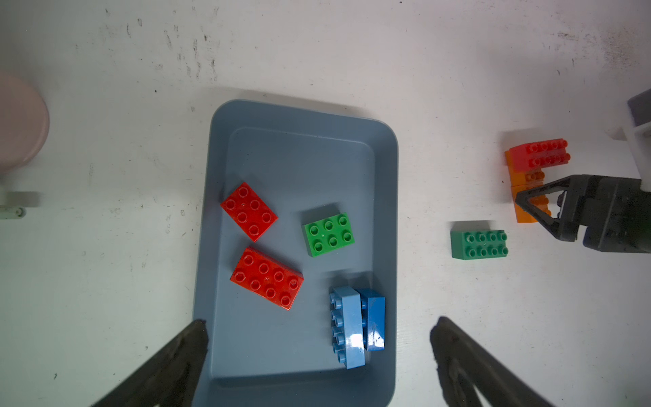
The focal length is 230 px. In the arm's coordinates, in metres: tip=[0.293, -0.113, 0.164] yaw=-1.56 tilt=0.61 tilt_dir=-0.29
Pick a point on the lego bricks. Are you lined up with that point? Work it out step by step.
Lego bricks: at (267, 277)
Going straight down, the gripper lands at: (294, 270)
Gap right in the picture ≈ -0.025 m
Gap up in the picture ≈ -0.006 m
Picture right, in the arm's axes = (cos(yaw), sin(yaw)) = (cos(-1.56), sin(-1.56)) = (0.011, -1.000)
Picture up, in the arm's axes = (-sin(yaw), cos(yaw)) = (1.000, 0.011)
Move = gap right × picture right + gap up × picture up = -0.025 × (0.011, -1.000) + (-0.006) × (1.000, 0.011) = (-0.006, 0.025) m
New position = tip + move = (0.293, -0.113) + (-0.006, 0.025) = (0.287, -0.088) m
Distance to move = √((-0.006)² + 0.025²) = 0.026 m
Lined up (within 0.02 m)? 0.026 ≥ 0.02, so no
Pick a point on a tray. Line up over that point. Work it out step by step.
Tray: at (299, 147)
Going straight down, the gripper lands at: (294, 270)
Gap right in the picture ≈ 0.006 m
Gap up in the picture ≈ 0.123 m
Picture right, in the arm's axes = (cos(yaw), sin(yaw)) = (cos(-1.56), sin(-1.56)) = (0.011, -1.000)
Picture up, in the arm's axes = (-sin(yaw), cos(yaw)) = (1.000, 0.011)
Move = gap right × picture right + gap up × picture up = 0.006 × (0.011, -1.000) + 0.123 × (1.000, 0.011) = (0.123, -0.005) m
New position = tip + move = (0.293, -0.113) + (0.123, -0.005) = (0.416, -0.118) m
Distance to move = √(0.123² + (-0.005)²) = 0.123 m
Lined up before the move (within 0.02 m)? 0.123 ≥ 0.02, so no
